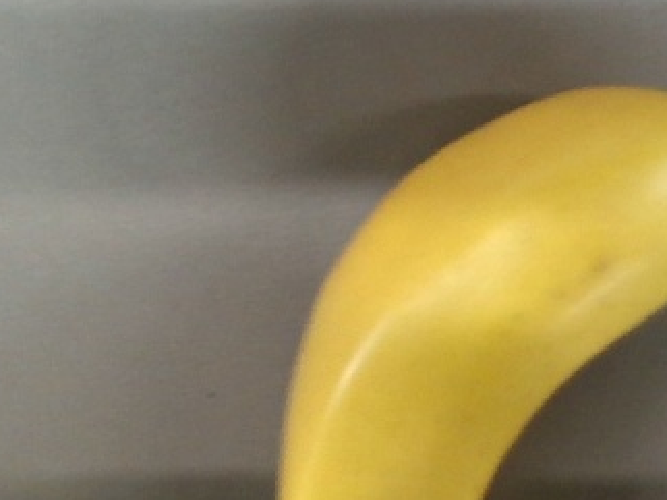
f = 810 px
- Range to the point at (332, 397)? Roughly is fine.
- 11 centimeters
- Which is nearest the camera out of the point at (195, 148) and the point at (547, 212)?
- the point at (547, 212)
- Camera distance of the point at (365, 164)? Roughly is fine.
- 14 centimeters
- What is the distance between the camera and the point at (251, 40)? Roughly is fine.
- 14 centimeters
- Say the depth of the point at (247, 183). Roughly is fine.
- 14 centimeters
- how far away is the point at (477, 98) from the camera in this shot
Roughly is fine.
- 13 centimeters
